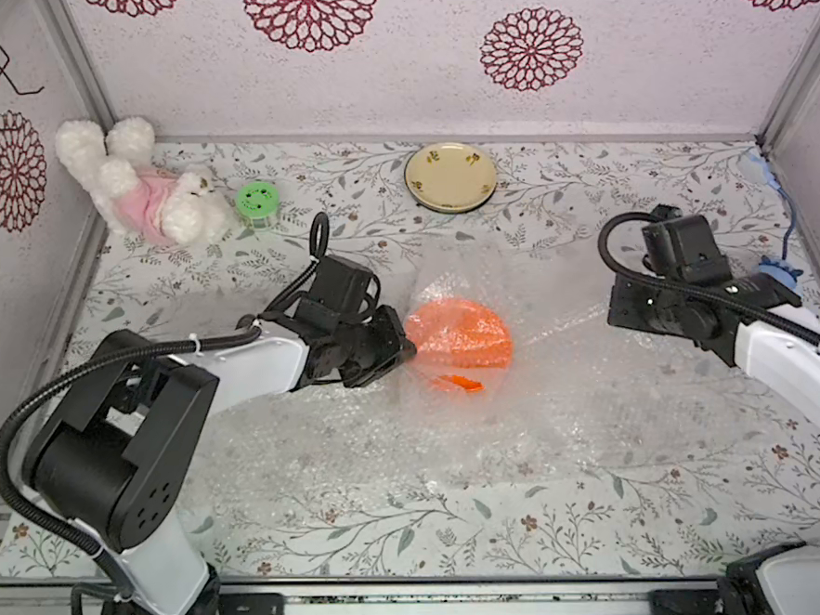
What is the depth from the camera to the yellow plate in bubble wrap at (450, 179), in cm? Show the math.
Edge pixels: (401, 179), (499, 179)
Real size ≈ 16.3 cm
Size in the image = 499 - 401 = 98 px
Focal length ≈ 690 px
Depth = focal length · real size / size in the image = 690 · 16.3 / 98 = 114.8 cm
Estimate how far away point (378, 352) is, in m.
0.83
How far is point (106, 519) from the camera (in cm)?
45.8
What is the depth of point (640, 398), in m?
0.92
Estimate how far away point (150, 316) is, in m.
1.01
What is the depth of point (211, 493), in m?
0.85
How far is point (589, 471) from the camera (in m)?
0.87
